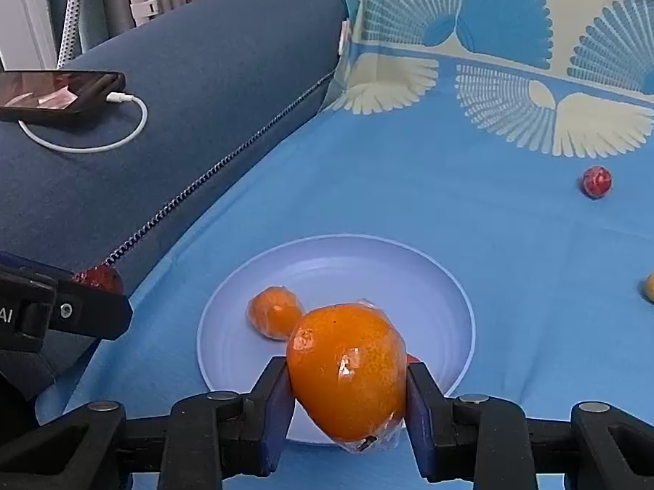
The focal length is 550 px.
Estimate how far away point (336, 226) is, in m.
0.503
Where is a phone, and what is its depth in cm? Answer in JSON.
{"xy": [49, 98], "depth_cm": 38.4}
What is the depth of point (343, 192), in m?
0.545
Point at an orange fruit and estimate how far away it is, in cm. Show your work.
Location: (344, 353)
Opposite edges: (336, 306), (362, 439)
Apparent size = √((362 − 336)² + (439 − 306)²) = 136 px
Actual size ≈ 3.4 cm
Depth = focal length × actual size / apparent size = 550 × 3.4 / 136 = 13.8 cm
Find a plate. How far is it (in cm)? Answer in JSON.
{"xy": [424, 301], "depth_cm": 40.6}
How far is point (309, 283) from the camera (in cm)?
43.3
